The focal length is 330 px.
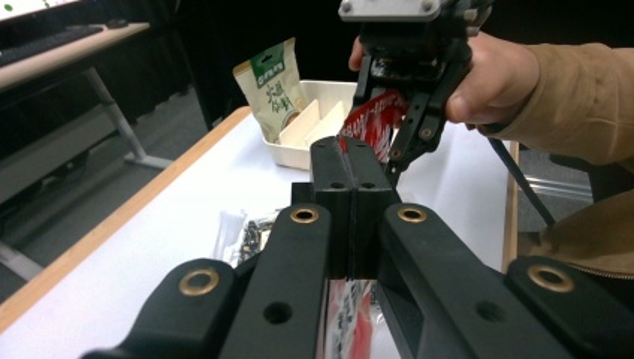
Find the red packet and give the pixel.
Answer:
[352,307]

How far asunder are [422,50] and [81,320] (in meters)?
0.451

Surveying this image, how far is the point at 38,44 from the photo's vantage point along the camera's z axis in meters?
1.353

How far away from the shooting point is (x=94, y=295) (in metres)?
0.399

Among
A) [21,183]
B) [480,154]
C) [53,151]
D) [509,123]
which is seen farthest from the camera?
[53,151]

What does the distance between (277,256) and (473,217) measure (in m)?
0.393

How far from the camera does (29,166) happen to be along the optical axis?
149.2 centimetres

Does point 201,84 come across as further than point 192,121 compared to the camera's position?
No

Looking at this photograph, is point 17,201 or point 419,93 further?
point 17,201

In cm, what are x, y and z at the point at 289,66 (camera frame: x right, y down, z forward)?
(-4.6, -18.9, 54.0)

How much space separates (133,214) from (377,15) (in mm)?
501

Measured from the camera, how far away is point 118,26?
141.1 centimetres

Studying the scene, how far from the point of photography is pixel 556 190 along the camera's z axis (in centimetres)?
123.5

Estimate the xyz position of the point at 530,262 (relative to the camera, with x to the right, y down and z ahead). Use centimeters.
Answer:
(4.1, 1.6, 6.1)

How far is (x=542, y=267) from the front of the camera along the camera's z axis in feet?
0.199

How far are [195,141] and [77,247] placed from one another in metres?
1.699

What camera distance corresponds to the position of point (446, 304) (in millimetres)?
52

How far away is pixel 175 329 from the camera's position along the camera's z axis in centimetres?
5.0
